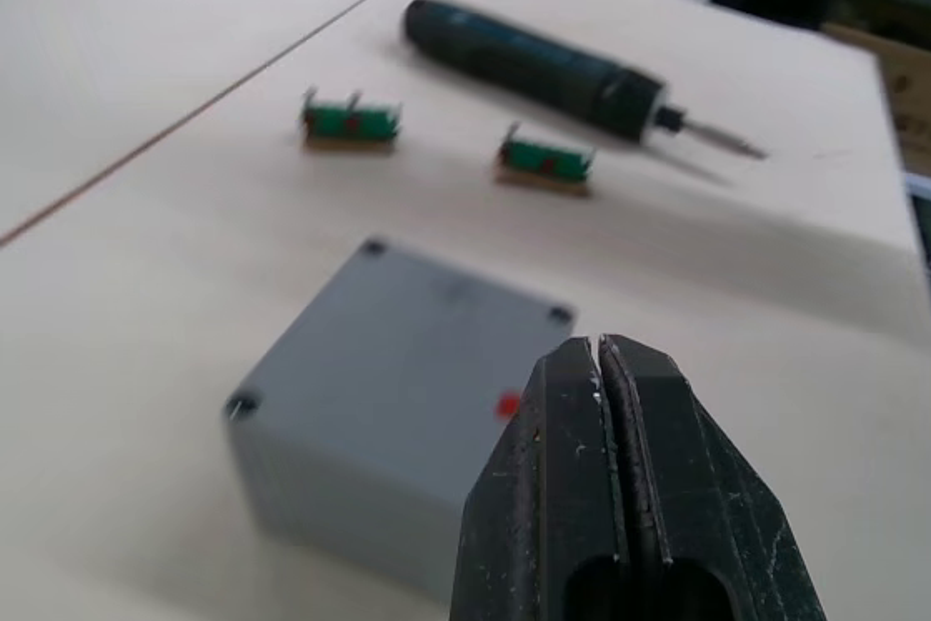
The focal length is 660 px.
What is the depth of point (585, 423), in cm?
7.1
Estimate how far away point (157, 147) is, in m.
0.30
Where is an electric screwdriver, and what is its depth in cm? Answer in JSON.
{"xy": [597, 90], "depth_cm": 36.9}
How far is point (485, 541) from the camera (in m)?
0.07
